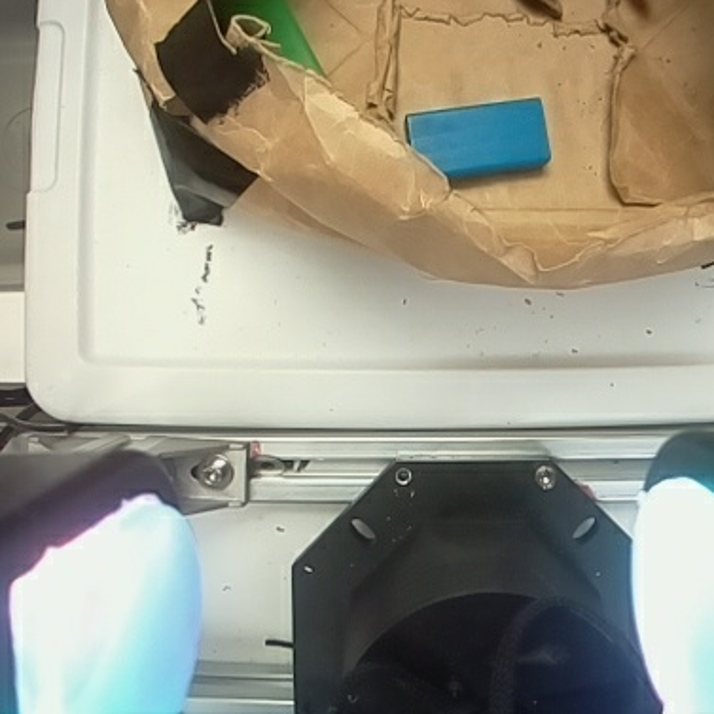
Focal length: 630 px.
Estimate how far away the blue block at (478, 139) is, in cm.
27.6
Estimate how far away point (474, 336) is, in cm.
28.3
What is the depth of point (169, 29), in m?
0.175
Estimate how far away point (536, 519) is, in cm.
25.3
